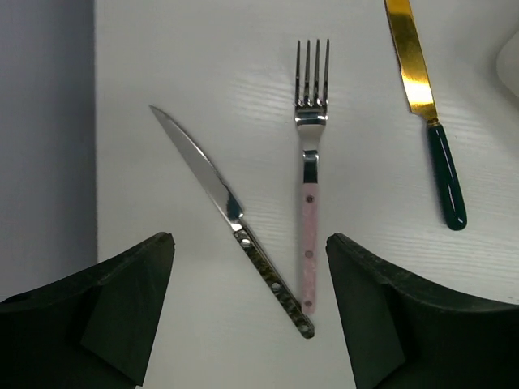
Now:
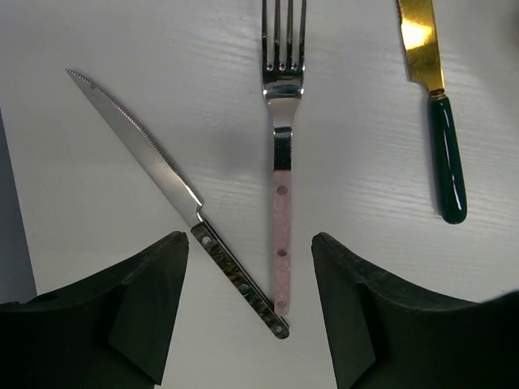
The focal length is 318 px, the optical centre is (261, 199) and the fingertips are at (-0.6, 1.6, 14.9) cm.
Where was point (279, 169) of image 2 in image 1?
[308, 181]
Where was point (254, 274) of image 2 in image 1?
[284, 275]
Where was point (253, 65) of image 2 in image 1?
[288, 102]
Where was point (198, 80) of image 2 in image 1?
[246, 113]
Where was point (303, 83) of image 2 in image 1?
[327, 113]
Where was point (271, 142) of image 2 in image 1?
[301, 161]
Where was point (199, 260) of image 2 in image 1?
[240, 262]
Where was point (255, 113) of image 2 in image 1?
[289, 139]
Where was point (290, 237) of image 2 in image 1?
[317, 240]
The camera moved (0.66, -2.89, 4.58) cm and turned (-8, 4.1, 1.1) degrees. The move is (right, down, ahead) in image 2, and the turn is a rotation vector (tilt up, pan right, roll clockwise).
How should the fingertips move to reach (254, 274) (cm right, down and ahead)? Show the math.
Match in image 1: (284, 275)
Lens distortion: small
Without the rotation = (284, 275) rotated by (8, -4.1, -1.1) degrees = (262, 229)
Shift in y = 229 - 274 = -45 px
Pixels from centre = 229 - 199 = 30 px
Depth = (focal length * move down - pixels from centre * move ahead) / shift = (318 * (-2.89) - 30 * 4.58) / (-45) = (-919.02 - 137.4) / (-45) = -1056.42 / (-45) = 23.5 cm
Right of the camera = (x - centre x) * depth / focal length = (254 - 261) * 23.5 / 318 = -0.5 cm
Down from the camera = (y - centre y) * depth / focal length = (274 - 199) * 23.5 / 318 = 5.5 cm
Offset = (right, down, depth) - fingertips = (-0.5, 5.5, 23.5) - (-0.6, 1.6, 14.9) = (0.1, 3.9, 8.6) cm
Between the fingers? no
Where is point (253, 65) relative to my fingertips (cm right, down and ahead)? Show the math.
Match in image 1: (288, 102)
Lens distortion: small
Without the rotation = (288, 102) rotated by (8, -4.1, -1.1) degrees = (264, 51)
Shift in y = 51 - 65 = -14 px
Pixels from centre = 51 - 199 = -148 px
Depth = (focal length * move down - pixels from centre * move ahead) / shift = (318 * (-2.89) - (-148) * 4.58) / (-14) = (-919.02 - (-677.84)) / (-14) = -241.18 / (-14) = 17.2 cm
Right of the camera = (x - centre x) * depth / focal length = (253 - 261) * 17.2 / 318 = -0.4 cm
Down from the camera = (y - centre y) * depth / focal length = (65 - 199) * 17.2 / 318 = -7.2 cm
Offset = (right, down, depth) - fingertips = (-0.4, -7.2, 17.2) - (-0.6, 1.6, 14.9) = (0.2, -8.8, 2.3) cm
Between the fingers? no
